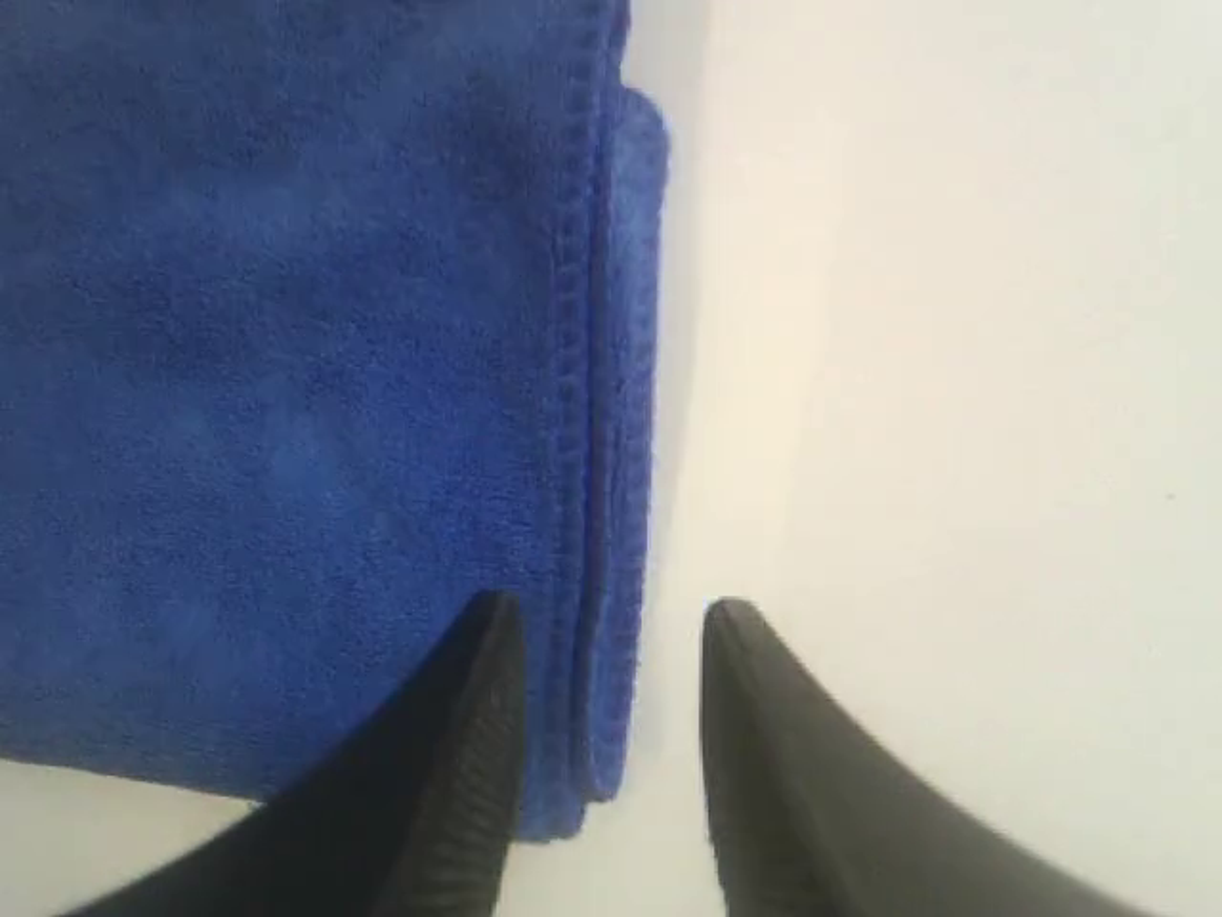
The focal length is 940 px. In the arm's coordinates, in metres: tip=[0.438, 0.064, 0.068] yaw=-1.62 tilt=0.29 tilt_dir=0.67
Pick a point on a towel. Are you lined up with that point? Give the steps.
Towel: pixel (289, 383)
Going straight down, the gripper lands at: (663, 542)
Gap right in the image ~ -0.070 m
Gap up in the image ~ 0.030 m
Image right, in the arm's axes = (cos(yaw), sin(yaw)) = (cos(-1.62), sin(-1.62)) = (-0.049, -0.999)
Image up, in the arm's axes = (-sin(yaw), cos(yaw)) = (0.999, -0.049)
Move = gap right * image right + gap up * image up = -0.070 * (-0.049, -0.999) + 0.030 * (0.999, -0.049) = (0.033, 0.068) m
Goal = tip + move = (0.438, 0.064) + (0.033, 0.068) = (0.471, 0.132) m
Distance to move = sqrt(0.033**2 + 0.068**2) = 0.076 m
Lined up (within 0.02 m)? 0.076 >= 0.02, so no
